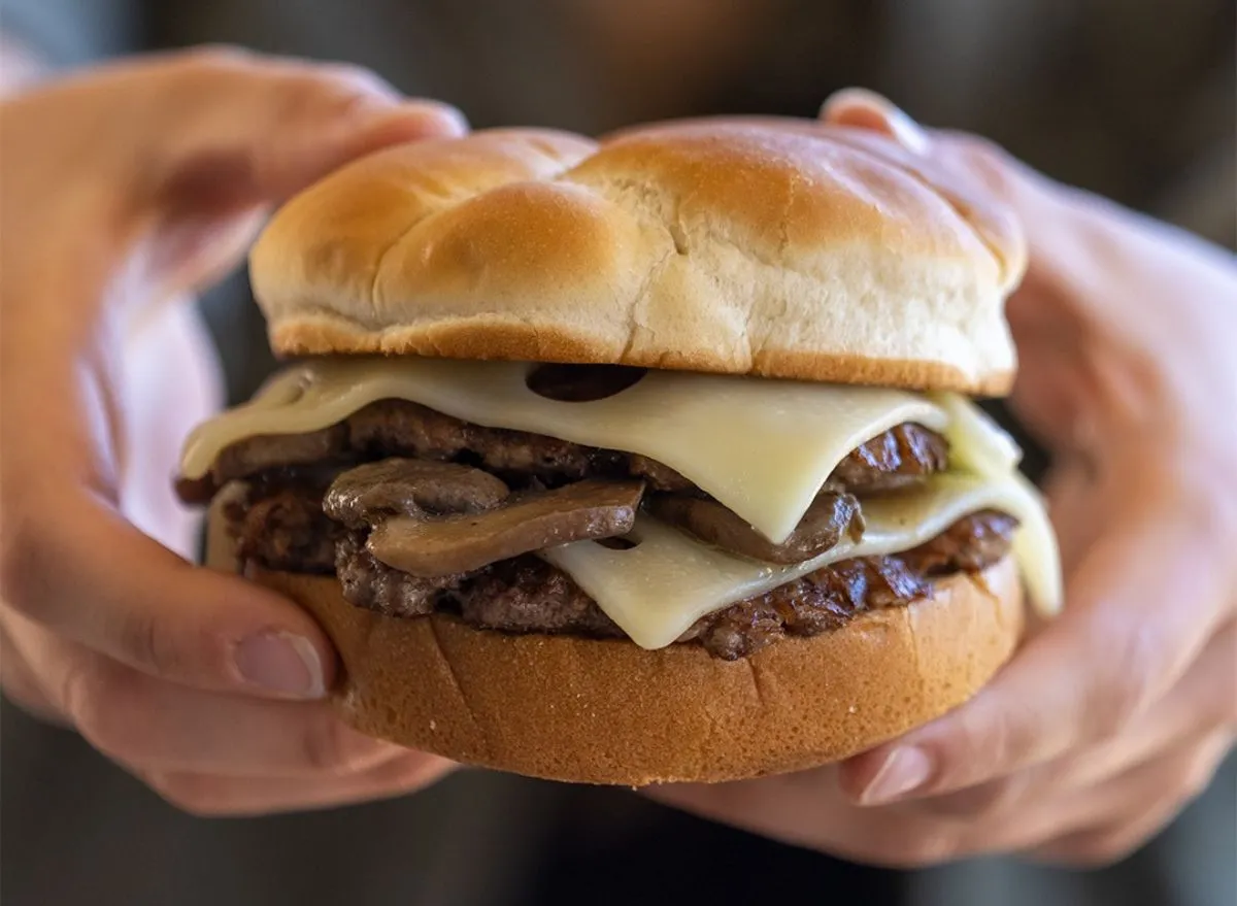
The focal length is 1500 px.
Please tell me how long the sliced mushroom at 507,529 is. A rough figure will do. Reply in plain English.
At full length, the sliced mushroom at 507,529 measures close to 3cm.
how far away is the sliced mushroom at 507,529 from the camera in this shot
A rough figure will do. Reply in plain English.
The picture puts the sliced mushroom at 507,529 at a depth of 19cm.
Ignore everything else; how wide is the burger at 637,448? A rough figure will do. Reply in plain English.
Measured across, the burger at 637,448 comes to 11cm.
